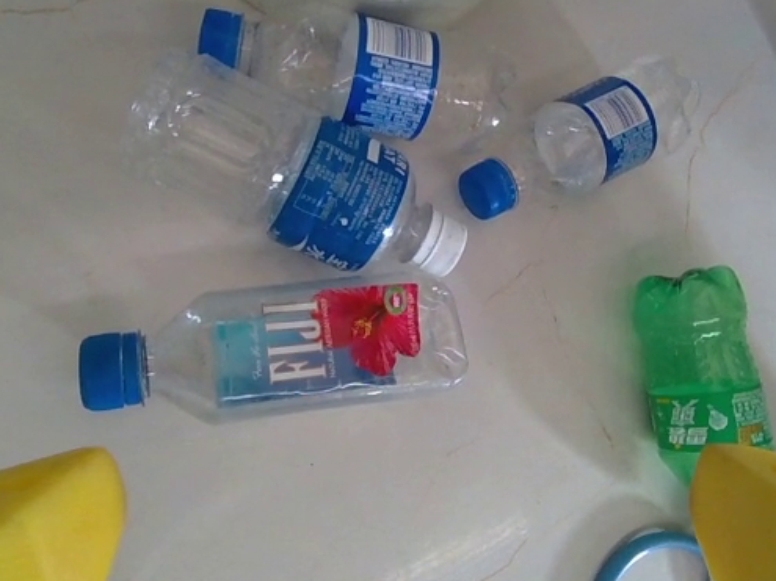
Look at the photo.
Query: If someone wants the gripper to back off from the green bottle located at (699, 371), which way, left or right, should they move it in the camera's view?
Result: left
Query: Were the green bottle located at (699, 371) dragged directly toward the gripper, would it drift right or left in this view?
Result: left
